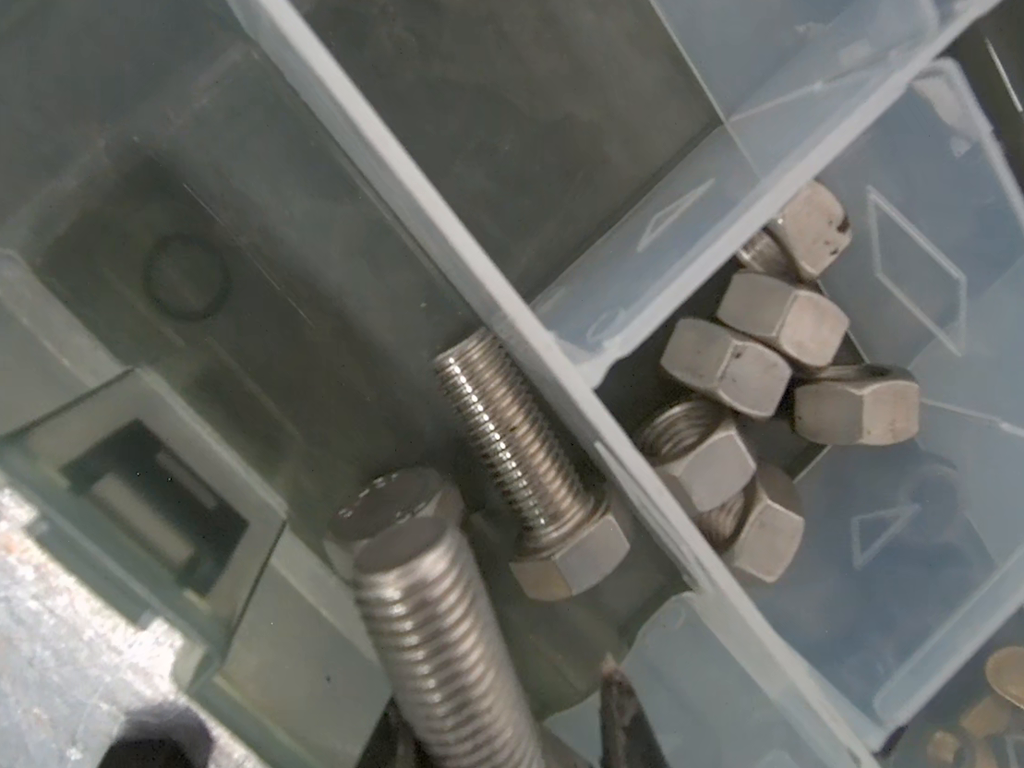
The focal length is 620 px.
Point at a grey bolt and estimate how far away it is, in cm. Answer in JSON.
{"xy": [573, 548], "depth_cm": 11.7}
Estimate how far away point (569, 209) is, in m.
0.130
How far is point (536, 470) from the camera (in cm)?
12.1
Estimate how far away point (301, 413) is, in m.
0.127
